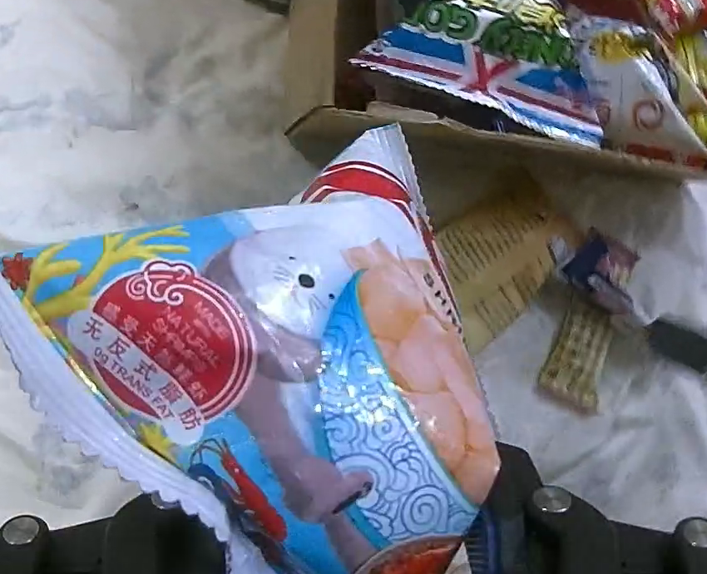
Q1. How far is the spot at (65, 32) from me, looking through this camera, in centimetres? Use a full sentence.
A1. Relative to the camera, the spot at (65, 32) sits at a depth of 22.1 centimetres.

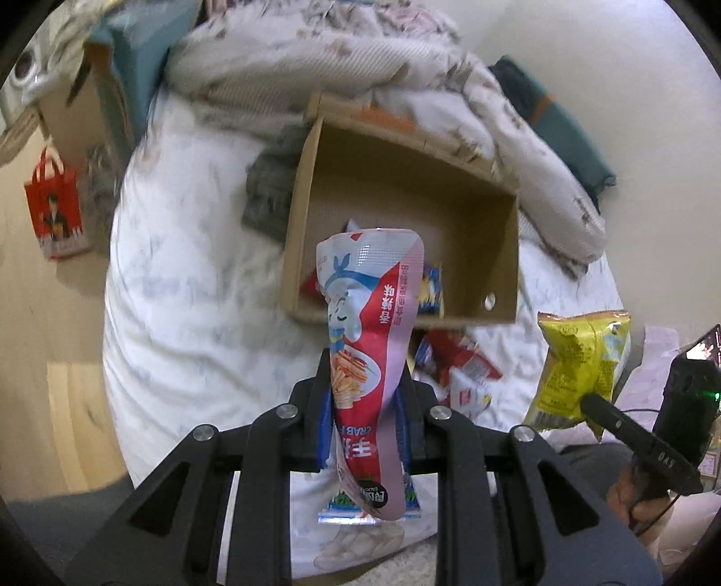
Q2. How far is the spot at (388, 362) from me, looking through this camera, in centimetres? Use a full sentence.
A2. Relative to the camera, the spot at (388, 362) sits at a depth of 8.8 centimetres.

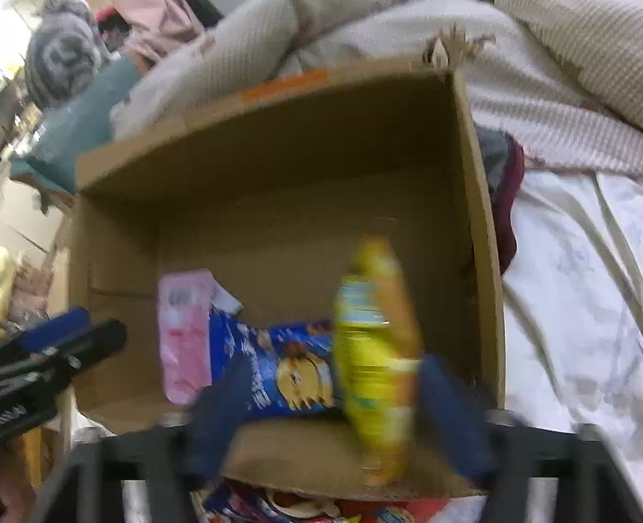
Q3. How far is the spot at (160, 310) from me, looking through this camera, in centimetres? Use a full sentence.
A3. Relative to the camera, the spot at (160, 310) sits at a depth of 24.7 centimetres.

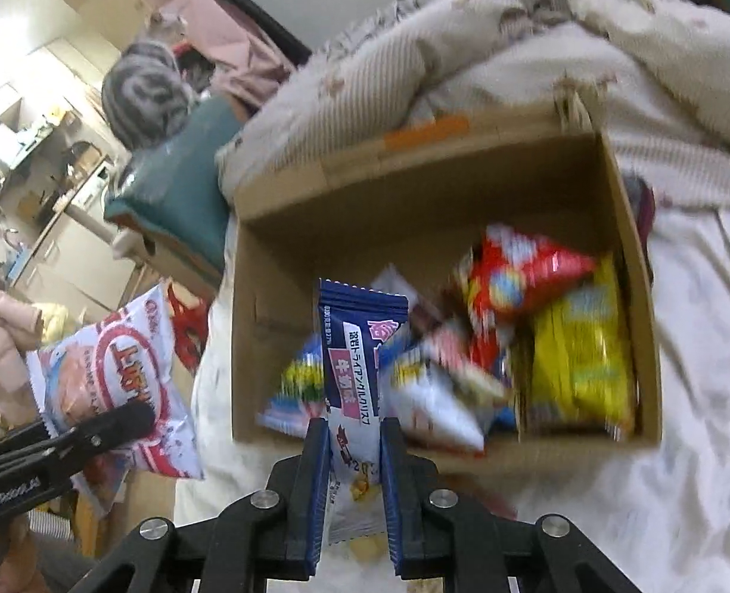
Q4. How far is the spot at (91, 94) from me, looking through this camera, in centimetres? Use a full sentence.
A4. Relative to the camera, the spot at (91, 94) sits at a depth of 205.5 centimetres.

